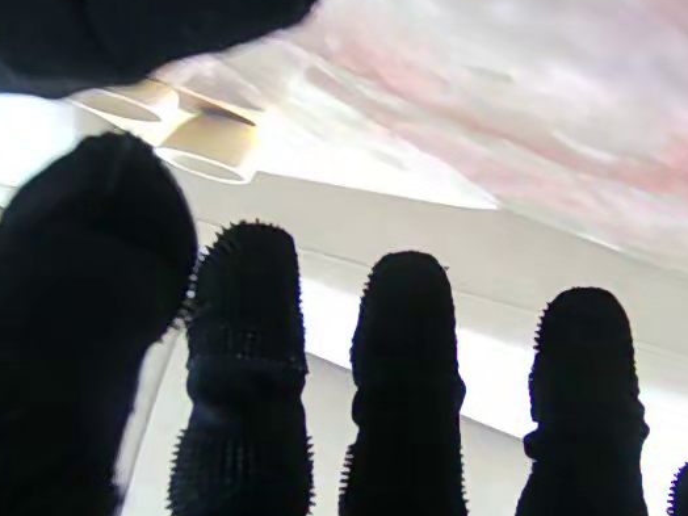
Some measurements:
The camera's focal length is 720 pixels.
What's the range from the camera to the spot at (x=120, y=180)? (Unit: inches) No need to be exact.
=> 3 inches.
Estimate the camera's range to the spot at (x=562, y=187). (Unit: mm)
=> 384 millimeters.
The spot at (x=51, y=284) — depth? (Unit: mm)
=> 66 millimeters.
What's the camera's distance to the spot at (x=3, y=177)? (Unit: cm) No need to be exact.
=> 73 centimeters.
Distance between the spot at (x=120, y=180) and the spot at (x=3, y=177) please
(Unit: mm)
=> 721 millimeters.
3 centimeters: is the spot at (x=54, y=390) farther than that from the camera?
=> Yes.
